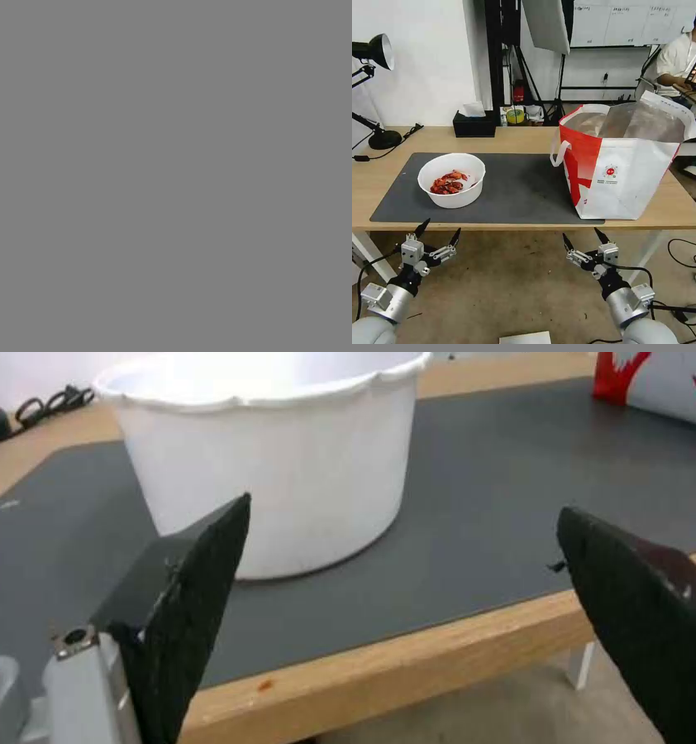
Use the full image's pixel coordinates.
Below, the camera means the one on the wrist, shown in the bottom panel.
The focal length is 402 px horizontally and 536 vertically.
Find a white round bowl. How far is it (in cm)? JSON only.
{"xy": [277, 443], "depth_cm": 21.9}
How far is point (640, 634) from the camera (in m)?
0.09
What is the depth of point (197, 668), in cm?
9.7
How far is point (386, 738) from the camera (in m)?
1.10
